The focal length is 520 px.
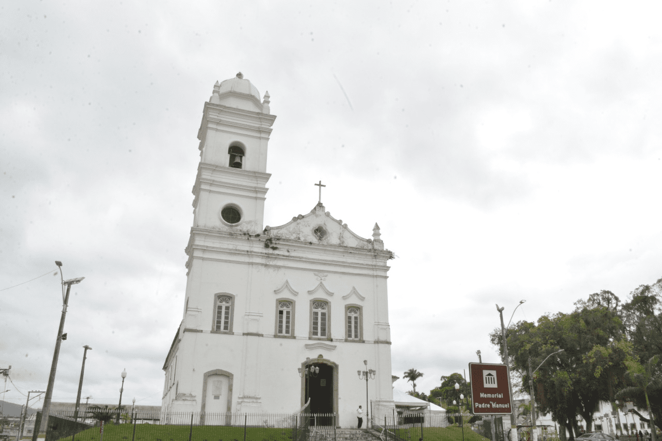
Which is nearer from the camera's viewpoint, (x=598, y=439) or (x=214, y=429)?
(x=214, y=429)

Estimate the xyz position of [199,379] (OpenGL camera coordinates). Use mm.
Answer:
(-5675, -6906, -22656)

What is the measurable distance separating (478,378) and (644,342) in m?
38.2

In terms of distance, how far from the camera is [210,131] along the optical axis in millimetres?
27609

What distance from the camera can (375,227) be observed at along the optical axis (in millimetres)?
28641

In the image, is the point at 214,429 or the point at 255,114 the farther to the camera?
the point at 255,114

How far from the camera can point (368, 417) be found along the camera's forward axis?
2419 cm

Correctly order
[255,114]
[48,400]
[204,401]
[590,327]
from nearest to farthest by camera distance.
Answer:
[48,400]
[204,401]
[255,114]
[590,327]

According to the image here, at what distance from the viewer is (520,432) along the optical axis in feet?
125

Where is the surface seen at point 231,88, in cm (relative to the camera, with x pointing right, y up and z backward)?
(-544, 729, -2875)

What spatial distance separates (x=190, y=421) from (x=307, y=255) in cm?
937

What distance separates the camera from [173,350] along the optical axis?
102 feet

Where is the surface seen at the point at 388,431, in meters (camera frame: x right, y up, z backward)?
(2.45, -8.98, -22.20)

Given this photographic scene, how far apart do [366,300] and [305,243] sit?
4238mm

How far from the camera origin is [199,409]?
2223cm

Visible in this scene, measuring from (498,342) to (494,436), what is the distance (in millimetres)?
35891

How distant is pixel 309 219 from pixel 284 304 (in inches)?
184

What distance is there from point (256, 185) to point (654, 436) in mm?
28392

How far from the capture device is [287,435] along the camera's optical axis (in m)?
20.8

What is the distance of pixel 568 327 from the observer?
38562 mm

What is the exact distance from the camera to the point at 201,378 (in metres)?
22.7

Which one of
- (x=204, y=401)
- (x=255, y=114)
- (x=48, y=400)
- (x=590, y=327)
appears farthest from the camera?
(x=590, y=327)
